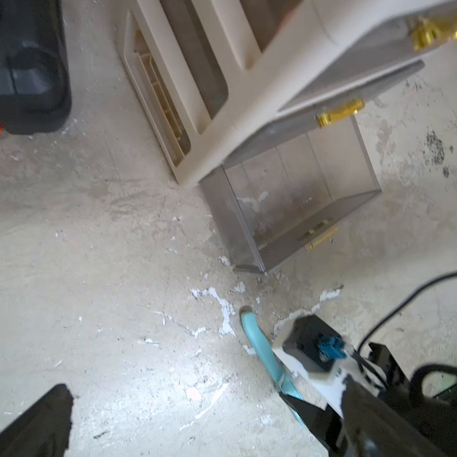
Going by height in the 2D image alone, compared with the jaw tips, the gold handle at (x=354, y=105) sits higher.
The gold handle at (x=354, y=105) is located 8.9 inches from the end effector's fingertips.
